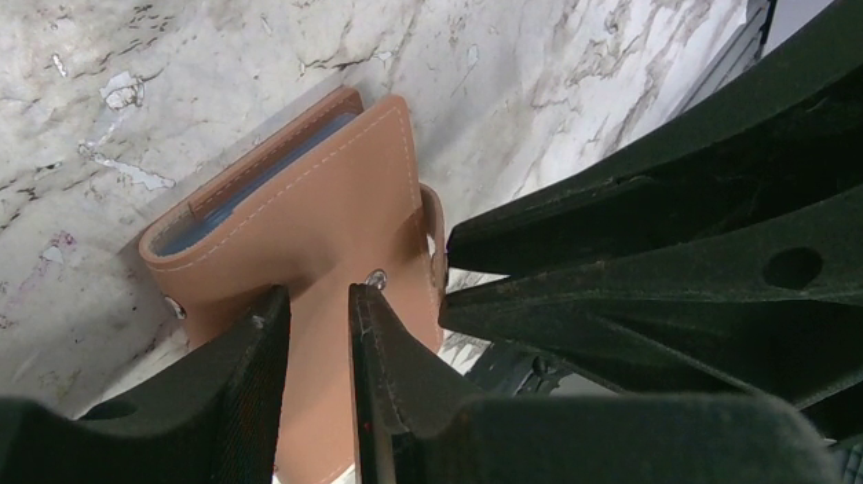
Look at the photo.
Prompt: Determine whether the brown card holder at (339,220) is within 1.9 in of the end-effector fingertips. Answer yes or no.
Response: Yes

